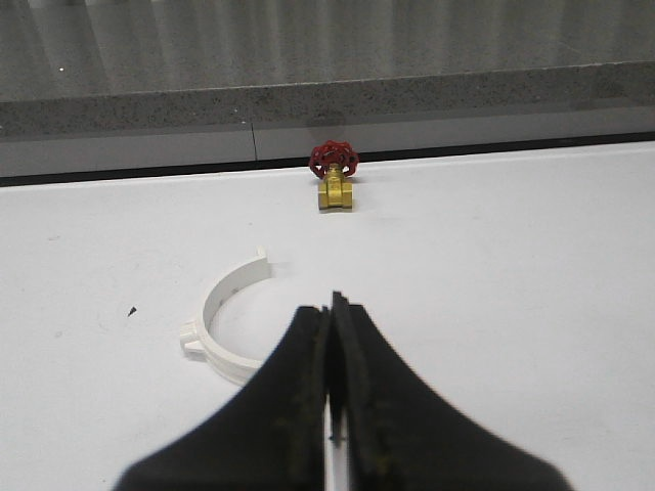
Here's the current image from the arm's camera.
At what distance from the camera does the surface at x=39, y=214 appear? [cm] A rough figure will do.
51 cm
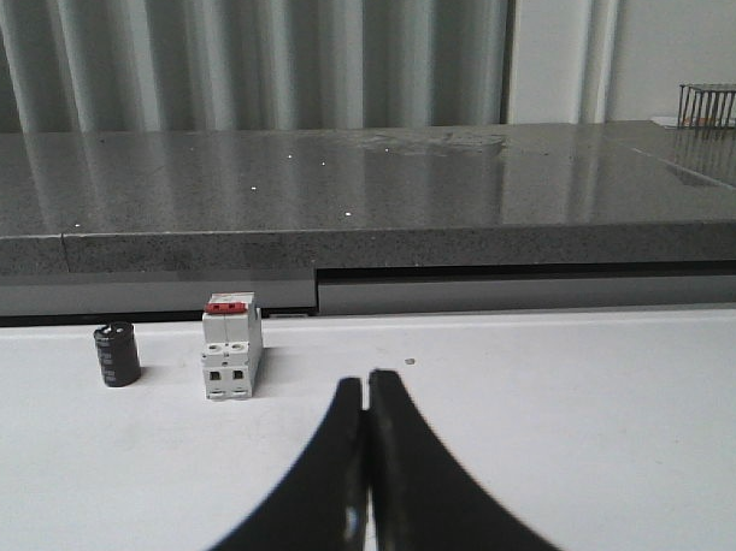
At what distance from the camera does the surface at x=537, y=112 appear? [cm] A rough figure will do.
110 cm
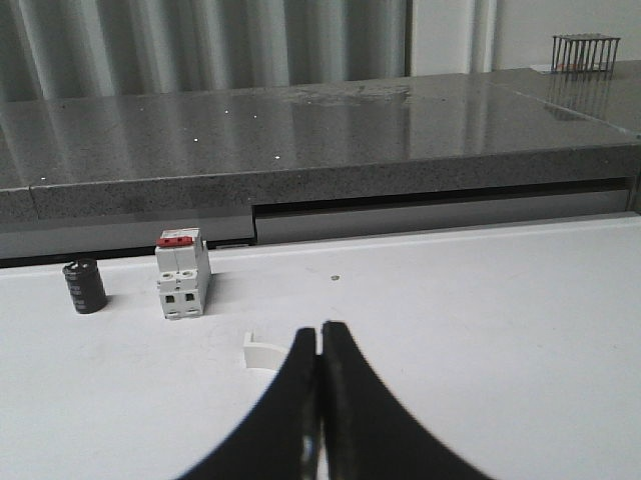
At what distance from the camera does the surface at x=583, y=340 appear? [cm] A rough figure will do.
41 cm
